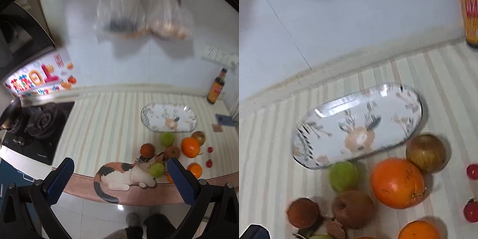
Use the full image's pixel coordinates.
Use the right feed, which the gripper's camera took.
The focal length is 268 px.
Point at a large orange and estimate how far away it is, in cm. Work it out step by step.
Position in the image: (398, 183)
Edge pixels: (369, 183), (426, 183)
Apparent size = 426 - 369 = 57 px
Real size ≈ 8.6 cm
Depth = focal length * real size / apparent size = 268 * 8.6 / 57 = 40.4 cm
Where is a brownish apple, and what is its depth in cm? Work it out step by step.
Position in the image: (426, 153)
Edge pixels: (412, 139), (445, 166)
Apparent size = sqrt((445 - 412)^2 + (166 - 139)^2) = 43 px
Real size ≈ 6.9 cm
Depth = focal length * real size / apparent size = 268 * 6.9 / 43 = 43.0 cm
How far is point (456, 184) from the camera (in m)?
0.42
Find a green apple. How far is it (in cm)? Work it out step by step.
Position in the image: (344, 176)
Edge pixels: (328, 181), (360, 172)
Apparent size = sqrt((360 - 328)^2 + (181 - 172)^2) = 33 px
Real size ≈ 5.7 cm
Depth = focal length * real size / apparent size = 268 * 5.7 / 33 = 46.3 cm
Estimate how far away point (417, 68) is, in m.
0.59
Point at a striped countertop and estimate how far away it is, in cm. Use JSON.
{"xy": [279, 134], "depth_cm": 61.6}
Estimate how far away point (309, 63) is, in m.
0.62
